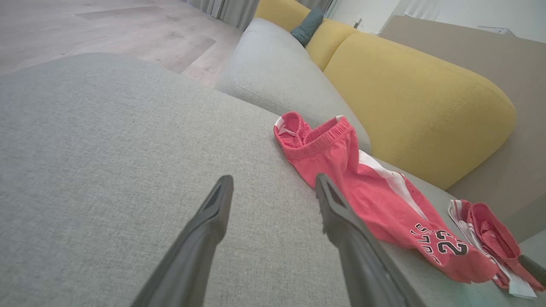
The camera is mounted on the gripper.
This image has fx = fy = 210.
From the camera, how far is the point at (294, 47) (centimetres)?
The point at (294, 47) sits about 151.0 centimetres away.
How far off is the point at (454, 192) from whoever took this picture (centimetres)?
It's 76.2 centimetres away.
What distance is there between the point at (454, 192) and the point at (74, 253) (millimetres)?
Best guess: 1030 millimetres.
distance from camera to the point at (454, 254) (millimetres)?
Close to 234 millimetres.
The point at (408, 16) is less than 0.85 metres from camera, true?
Nope.
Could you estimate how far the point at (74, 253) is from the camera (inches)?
5.1 inches from the camera.
